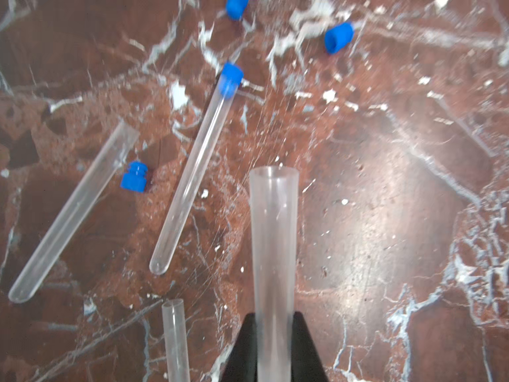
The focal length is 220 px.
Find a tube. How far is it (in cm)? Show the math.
Location: (111, 156)
Edges: (62, 208), (82, 221)
Size in pixels = √((82 - 62)² + (221 - 208)²) = 24 px
True size ≈ 1.8 cm
Depth = focal length · true size / size in pixels = 220 · 1.8 / 24 = 16.5 cm
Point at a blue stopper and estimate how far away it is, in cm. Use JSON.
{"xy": [338, 36], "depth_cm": 17.3}
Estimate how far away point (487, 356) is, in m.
0.183
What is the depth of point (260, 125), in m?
0.183
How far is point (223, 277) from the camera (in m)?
0.179
